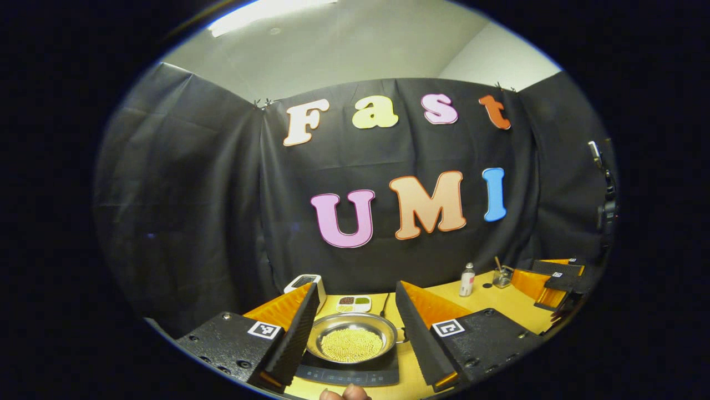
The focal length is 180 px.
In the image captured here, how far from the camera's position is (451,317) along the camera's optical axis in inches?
2.88

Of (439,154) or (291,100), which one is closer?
(439,154)

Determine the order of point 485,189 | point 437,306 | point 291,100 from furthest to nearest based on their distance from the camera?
1. point 291,100
2. point 485,189
3. point 437,306

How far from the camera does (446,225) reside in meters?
0.719

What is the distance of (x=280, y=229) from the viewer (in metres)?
0.856

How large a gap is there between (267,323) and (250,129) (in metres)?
1.154

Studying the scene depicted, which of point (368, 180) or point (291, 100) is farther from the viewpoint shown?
point (291, 100)

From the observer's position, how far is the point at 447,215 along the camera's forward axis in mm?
715

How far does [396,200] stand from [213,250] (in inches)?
33.80

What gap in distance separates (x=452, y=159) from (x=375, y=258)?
0.639 meters

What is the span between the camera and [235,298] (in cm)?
57.9

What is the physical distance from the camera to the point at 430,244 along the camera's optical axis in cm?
73.6

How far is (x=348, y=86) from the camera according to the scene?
88.8 centimetres

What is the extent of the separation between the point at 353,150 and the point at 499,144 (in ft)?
2.677

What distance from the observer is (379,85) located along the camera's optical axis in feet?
2.770

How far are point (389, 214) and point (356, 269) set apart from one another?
0.334 meters

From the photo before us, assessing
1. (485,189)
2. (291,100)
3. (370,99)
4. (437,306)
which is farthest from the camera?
(291,100)

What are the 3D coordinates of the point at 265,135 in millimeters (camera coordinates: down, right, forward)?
(-484, -560, 944)

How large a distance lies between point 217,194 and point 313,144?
56.0 centimetres

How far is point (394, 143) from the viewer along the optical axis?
77.2 cm

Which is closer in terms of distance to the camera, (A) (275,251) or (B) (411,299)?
(B) (411,299)

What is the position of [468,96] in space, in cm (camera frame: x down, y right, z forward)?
(-76.8, 72.0, 74.3)

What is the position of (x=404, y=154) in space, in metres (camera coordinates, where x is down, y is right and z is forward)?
(-0.252, 0.226, 0.760)
